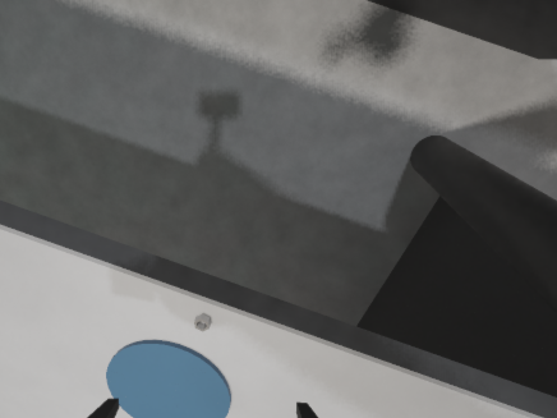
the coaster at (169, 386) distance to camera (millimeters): 269
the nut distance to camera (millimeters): 237
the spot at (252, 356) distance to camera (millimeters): 245
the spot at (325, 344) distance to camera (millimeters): 229
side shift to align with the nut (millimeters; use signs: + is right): -13
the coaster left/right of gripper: left
